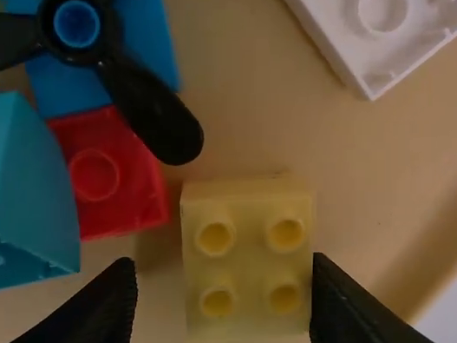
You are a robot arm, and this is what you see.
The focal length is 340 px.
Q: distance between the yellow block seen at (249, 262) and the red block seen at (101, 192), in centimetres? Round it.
Approx. 4 centimetres

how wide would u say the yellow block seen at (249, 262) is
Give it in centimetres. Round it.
Approx. 3 centimetres

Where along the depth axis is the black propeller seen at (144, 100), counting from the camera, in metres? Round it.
Approx. 0.07 metres

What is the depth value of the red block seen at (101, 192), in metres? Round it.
Approx. 0.09 metres

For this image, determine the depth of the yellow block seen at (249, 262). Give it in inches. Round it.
Approx. 3 inches

